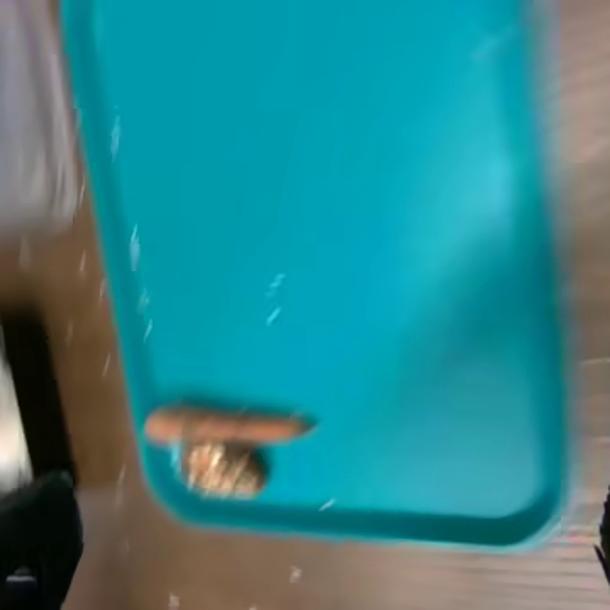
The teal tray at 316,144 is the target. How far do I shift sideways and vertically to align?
16 millimeters to the left, 19 millimeters up

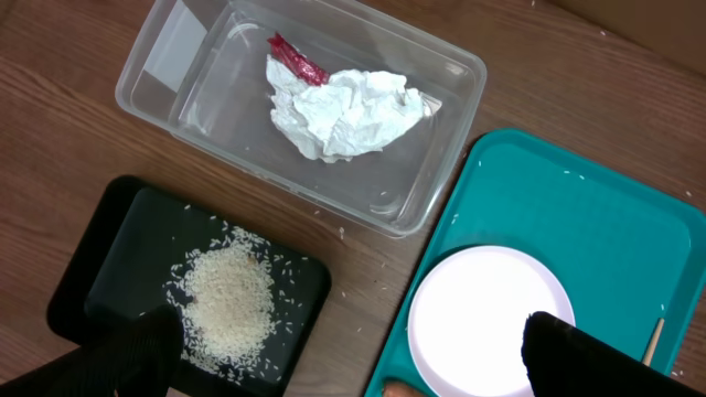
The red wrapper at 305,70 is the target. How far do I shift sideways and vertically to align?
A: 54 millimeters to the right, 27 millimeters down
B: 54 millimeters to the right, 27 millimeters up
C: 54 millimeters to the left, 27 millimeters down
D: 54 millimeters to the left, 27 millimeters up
D

